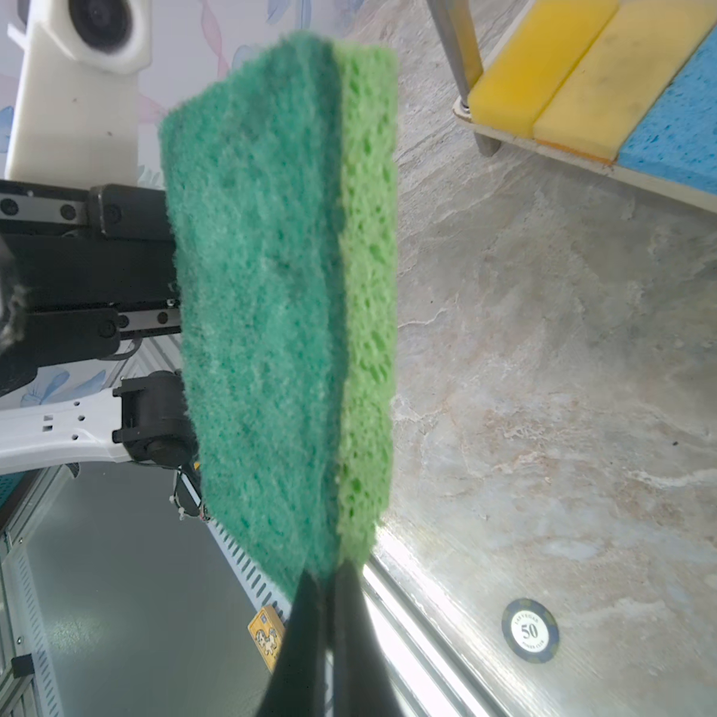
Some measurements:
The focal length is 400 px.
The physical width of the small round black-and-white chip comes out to 4.0 cm.
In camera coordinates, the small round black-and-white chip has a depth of 31.0 cm.
